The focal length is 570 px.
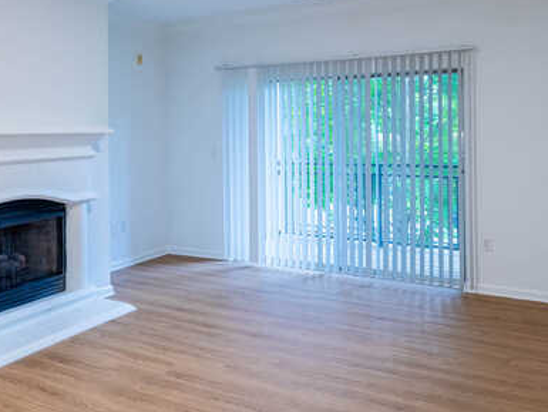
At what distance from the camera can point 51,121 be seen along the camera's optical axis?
418 centimetres

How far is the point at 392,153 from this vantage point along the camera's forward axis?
16.5 feet

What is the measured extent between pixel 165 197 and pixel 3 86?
2.72 m

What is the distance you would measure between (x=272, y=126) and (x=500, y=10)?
7.45 feet

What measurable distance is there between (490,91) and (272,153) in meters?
2.10

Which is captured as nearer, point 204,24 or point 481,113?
point 481,113

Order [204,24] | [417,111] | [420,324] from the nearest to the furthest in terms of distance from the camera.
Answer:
1. [420,324]
2. [417,111]
3. [204,24]

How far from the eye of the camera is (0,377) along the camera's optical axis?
3209 mm

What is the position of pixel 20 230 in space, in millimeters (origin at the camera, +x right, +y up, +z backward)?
(-1826, -173, -4045)

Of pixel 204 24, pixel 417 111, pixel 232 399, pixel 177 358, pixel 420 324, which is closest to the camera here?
pixel 232 399

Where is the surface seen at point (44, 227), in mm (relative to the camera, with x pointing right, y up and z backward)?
(-1731, -160, -4244)

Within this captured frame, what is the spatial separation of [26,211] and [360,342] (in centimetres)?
248

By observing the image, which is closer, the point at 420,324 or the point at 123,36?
the point at 420,324

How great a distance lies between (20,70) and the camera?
3.92 meters

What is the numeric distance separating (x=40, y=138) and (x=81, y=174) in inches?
20.0

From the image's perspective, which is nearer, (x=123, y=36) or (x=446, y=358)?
(x=446, y=358)

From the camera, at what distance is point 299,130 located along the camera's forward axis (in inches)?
217

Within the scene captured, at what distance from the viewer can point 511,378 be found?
3.22 metres

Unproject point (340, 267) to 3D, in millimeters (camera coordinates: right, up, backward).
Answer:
(627, -574, -5425)

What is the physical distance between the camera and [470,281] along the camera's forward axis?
16.1 ft

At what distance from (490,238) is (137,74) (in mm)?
3720

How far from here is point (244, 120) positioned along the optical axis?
5.87 metres

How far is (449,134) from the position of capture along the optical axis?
480cm
